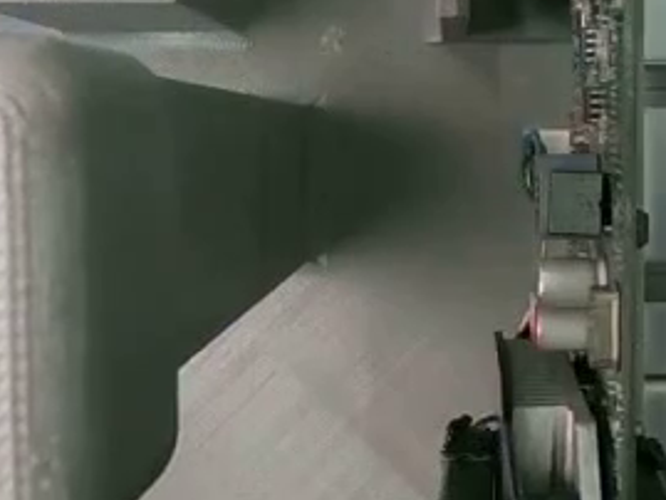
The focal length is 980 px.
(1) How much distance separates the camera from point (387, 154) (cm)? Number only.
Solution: 19.1
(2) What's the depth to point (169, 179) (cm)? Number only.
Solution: 6.7
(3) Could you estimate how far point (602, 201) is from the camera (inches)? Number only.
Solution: 4.8
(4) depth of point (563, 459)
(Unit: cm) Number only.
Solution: 12.1
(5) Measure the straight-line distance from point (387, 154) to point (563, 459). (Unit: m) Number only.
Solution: 0.085
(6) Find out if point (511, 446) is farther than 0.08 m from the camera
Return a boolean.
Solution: true
